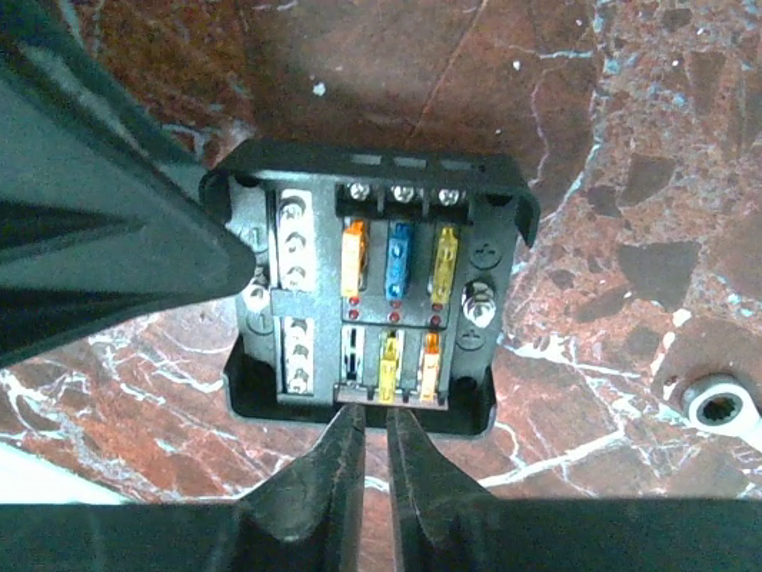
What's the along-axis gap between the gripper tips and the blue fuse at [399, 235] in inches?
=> 1.5 inches.
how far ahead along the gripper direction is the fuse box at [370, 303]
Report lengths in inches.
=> 1.4 inches.
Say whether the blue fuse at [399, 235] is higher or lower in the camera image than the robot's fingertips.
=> Higher.
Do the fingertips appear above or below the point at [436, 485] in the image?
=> Above.
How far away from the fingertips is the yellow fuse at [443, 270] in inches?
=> 1.8 inches.
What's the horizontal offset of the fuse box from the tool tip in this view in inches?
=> 0.1 inches right.
